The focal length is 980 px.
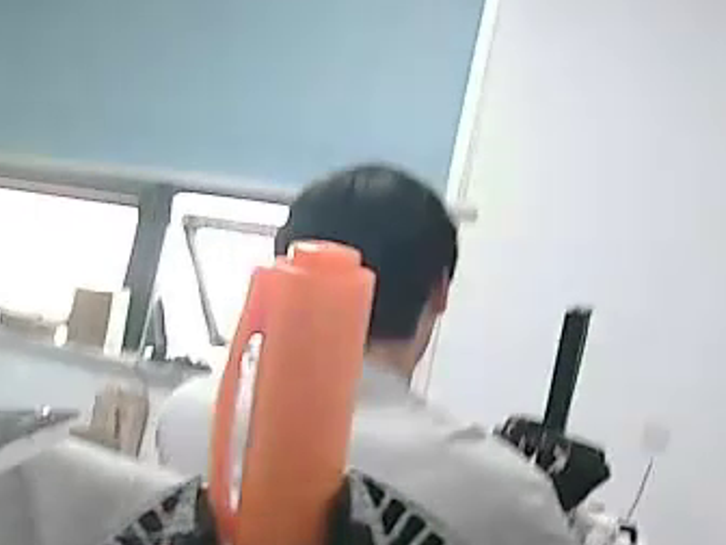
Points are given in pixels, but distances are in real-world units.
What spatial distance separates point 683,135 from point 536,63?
0.351 meters

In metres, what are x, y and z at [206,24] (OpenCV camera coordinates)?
(-0.395, -0.622, 2.505)

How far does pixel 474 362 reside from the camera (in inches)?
81.36

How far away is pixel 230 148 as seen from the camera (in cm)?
242.5

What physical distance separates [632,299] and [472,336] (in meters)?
0.337

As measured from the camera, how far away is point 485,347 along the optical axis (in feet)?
6.771

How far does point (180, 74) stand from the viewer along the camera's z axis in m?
2.524

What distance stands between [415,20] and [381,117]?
0.228 metres

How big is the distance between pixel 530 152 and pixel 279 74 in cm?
66.8

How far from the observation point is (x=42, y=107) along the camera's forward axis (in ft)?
8.927

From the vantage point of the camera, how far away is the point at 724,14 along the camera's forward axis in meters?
1.960

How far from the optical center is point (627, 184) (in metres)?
1.983

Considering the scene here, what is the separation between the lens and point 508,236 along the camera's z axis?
82.03 inches

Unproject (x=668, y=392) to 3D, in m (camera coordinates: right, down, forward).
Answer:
(0.580, 0.228, 1.873)

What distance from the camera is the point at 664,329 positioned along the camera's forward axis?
74.82 inches

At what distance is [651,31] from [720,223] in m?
0.419

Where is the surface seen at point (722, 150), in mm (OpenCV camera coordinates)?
(685, -231, 1917)

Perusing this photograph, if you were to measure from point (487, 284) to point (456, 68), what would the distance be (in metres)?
0.488
